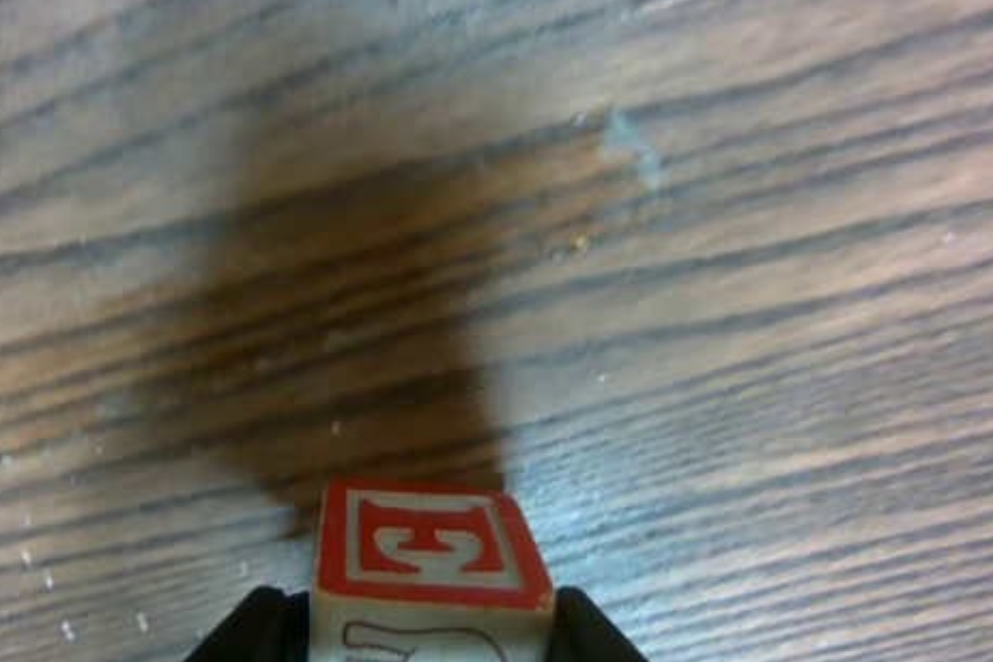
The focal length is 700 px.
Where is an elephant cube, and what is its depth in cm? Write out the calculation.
Position in the image: (433, 602)
Endpoints: (313, 620), (547, 639)
Size in the image = √((547 − 313)² + (639 − 620)²) = 235 px
Real size ≈ 2.9 cm
Distance = focal length × real size / size in the image = 700 × 2.9 / 235 = 8.6 cm
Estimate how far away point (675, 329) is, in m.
0.104
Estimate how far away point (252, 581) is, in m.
0.116
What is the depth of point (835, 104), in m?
0.094
